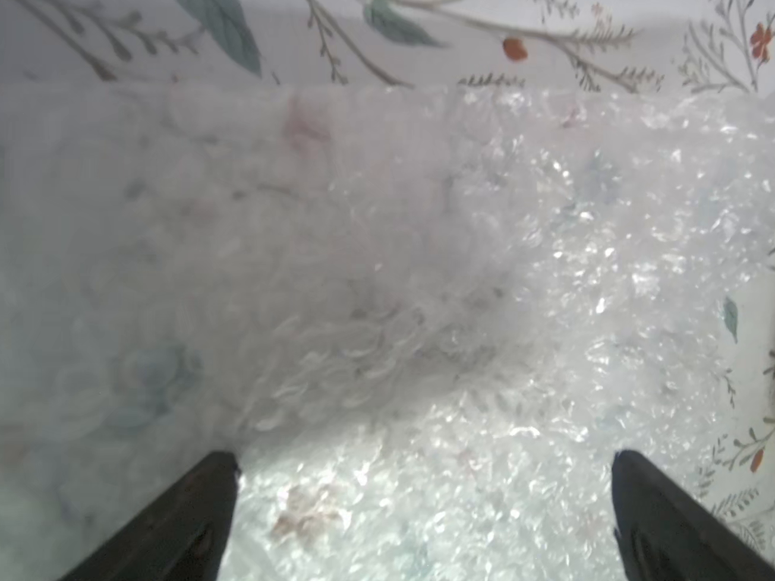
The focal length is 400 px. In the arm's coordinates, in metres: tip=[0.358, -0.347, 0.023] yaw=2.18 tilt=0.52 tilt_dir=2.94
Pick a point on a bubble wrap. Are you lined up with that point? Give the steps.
Bubble wrap: pixel (399, 292)
Where the gripper would land: (418, 432)
Gap right in the picture ≈ -0.005 m
Gap up in the picture ≈ 0.036 m
Picture right, in the arm's axes = (cos(yaw), sin(yaw)) = (cos(2.18), sin(2.18)) = (-0.572, 0.820)
Picture up, in the arm's axes = (-sin(yaw), cos(yaw)) = (-0.820, -0.572)
Move = gap right × picture right + gap up × picture up = -0.005 × (-0.572, 0.820) + 0.036 × (-0.820, -0.572) = (-0.027, -0.025) m
Target = tip + move = (0.358, -0.347) + (-0.027, -0.025) = (0.331, -0.372) m
Length of the move = √((-0.027)² + (-0.025)²) = 0.037 m
Lined up (within 0.02 m)? 0.037 ≥ 0.02, so no
